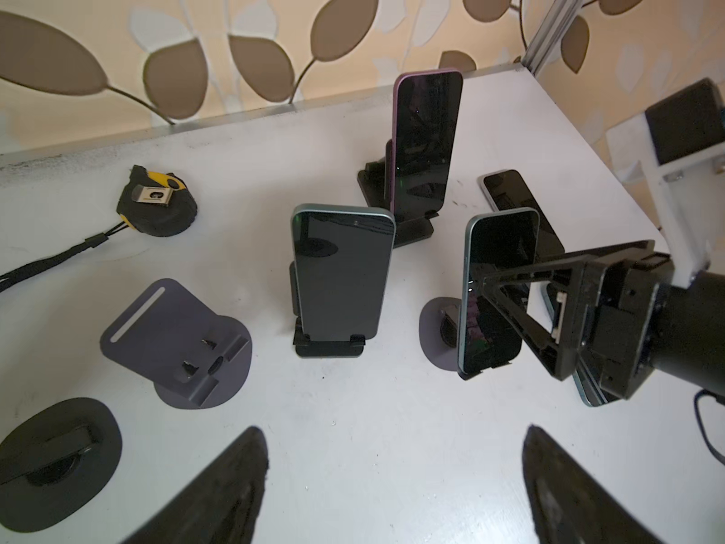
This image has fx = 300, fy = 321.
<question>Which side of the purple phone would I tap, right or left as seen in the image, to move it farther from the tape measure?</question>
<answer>left</answer>
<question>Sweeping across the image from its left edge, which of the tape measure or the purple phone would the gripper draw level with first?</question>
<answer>the tape measure</answer>
